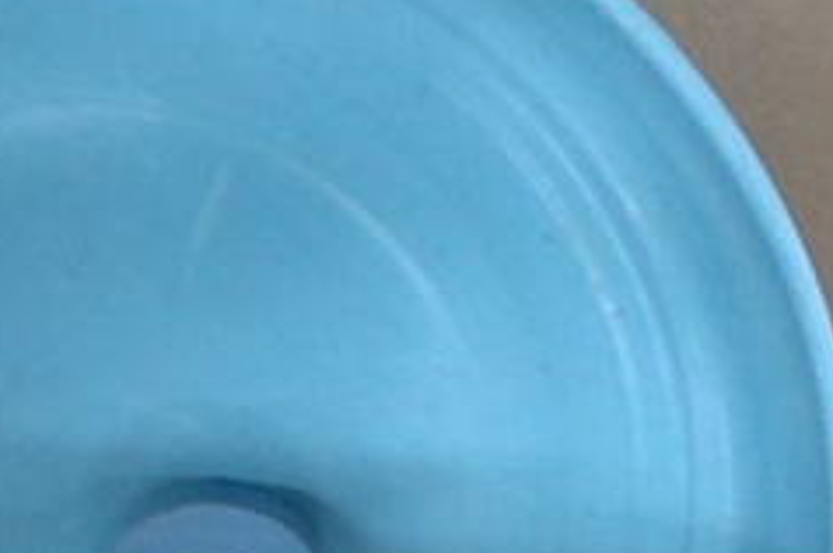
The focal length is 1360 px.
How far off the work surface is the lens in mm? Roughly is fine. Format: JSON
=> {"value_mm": 172}
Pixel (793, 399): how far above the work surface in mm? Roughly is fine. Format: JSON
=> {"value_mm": 21}
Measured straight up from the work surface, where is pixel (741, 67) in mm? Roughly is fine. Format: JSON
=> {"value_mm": 0}
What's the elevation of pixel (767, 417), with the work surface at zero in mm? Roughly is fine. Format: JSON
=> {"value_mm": 19}
